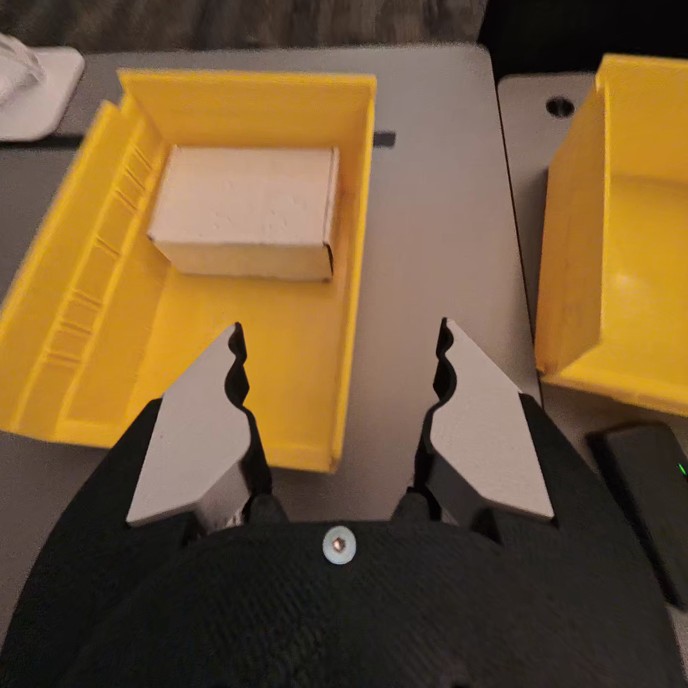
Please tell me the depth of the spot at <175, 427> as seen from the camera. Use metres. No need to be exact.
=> Approx. 0.08 metres
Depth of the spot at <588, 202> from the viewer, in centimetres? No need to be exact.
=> Approx. 24 centimetres
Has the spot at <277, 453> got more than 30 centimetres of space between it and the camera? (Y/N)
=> N
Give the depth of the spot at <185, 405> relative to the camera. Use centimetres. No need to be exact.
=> Approx. 8 centimetres
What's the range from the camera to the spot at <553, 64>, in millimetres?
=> Approx. 483 millimetres
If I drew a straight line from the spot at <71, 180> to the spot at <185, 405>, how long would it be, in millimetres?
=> Approx. 238 millimetres
